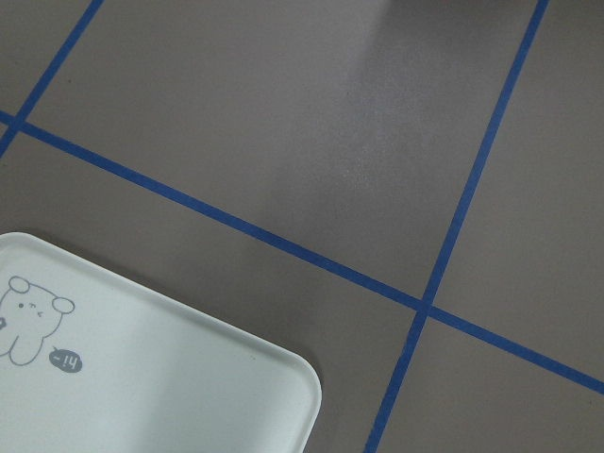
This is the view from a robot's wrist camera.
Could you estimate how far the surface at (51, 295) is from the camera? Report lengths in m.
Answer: Roughly 0.362 meters.
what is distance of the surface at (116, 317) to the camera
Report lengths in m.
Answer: Close to 0.362 meters.
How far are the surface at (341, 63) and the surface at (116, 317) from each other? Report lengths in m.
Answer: Roughly 0.308 meters in a straight line.
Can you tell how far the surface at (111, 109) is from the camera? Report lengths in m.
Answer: I'd say 0.400 meters.
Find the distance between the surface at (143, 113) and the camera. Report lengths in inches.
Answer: About 15.8 inches.
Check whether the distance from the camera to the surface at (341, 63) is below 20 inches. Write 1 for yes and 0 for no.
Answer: 1
